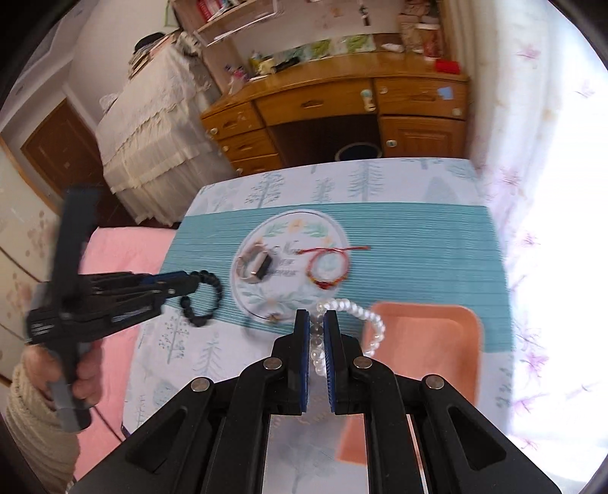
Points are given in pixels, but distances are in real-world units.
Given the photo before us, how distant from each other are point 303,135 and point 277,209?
66.9 centimetres

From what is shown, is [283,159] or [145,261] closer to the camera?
[145,261]

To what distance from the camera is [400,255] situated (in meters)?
0.315

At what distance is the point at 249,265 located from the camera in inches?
15.24

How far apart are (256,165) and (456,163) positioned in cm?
103.2

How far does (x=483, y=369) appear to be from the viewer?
0.202 m

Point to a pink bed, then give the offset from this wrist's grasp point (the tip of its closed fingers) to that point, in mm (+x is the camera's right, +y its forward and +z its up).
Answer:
(113, 250), offset (-1086, 789, 94)

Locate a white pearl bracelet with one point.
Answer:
(357,314)

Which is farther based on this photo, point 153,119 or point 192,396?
point 153,119

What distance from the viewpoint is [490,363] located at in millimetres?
202

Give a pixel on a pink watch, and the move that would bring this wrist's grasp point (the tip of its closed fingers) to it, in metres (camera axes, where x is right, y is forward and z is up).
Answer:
[253,266], offset (-0.102, 0.254, 0.027)

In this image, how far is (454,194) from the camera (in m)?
0.336

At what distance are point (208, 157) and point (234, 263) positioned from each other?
3.460ft

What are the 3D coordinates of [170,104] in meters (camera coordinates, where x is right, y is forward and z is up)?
(-0.776, 0.865, 0.848)

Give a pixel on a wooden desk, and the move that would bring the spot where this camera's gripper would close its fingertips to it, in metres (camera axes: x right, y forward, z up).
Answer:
(333, 111), offset (0.078, 0.645, 0.625)

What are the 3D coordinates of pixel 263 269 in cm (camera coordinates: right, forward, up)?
(-7.8, 36.1, -1.3)

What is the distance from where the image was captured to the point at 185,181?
124.1 centimetres

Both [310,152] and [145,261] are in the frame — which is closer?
[145,261]

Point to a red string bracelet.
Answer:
(327, 268)

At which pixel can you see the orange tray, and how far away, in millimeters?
(429, 342), 242 millimeters

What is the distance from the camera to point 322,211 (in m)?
0.401

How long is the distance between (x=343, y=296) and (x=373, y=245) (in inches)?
3.52

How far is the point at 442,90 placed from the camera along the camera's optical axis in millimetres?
542
